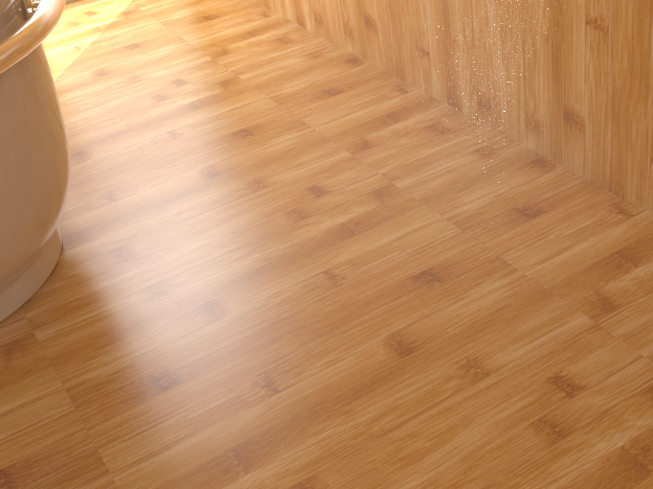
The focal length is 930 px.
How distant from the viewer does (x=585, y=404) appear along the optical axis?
146 cm

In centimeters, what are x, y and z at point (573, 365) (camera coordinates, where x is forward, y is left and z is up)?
(154, -42, -20)

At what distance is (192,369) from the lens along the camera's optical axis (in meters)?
1.67

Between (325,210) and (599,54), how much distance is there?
67cm

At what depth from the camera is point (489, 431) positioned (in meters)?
1.45

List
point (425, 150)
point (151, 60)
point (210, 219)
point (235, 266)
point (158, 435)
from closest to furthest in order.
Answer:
point (158, 435) < point (235, 266) < point (210, 219) < point (425, 150) < point (151, 60)

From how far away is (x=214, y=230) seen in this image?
2053 millimetres

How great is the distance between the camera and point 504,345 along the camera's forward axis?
63.3 inches

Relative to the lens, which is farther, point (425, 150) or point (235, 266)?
point (425, 150)

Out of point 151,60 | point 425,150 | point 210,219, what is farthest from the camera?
point 151,60

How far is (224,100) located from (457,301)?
1.16 metres

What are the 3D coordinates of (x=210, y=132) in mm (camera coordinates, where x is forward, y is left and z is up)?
(2464, 303, 296)

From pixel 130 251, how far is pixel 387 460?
854 mm

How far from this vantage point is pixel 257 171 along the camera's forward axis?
2251 millimetres

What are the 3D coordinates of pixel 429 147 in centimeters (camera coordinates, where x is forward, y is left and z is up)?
(224, -25, 23)

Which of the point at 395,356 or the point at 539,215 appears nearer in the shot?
the point at 395,356

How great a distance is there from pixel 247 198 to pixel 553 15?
2.59 feet

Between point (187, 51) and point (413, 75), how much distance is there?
82 centimetres

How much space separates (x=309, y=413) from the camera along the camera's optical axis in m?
1.54

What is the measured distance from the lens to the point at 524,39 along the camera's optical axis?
2035mm

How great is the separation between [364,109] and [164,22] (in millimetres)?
1082

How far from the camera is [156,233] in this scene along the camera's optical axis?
2.08 meters

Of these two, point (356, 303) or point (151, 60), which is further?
point (151, 60)
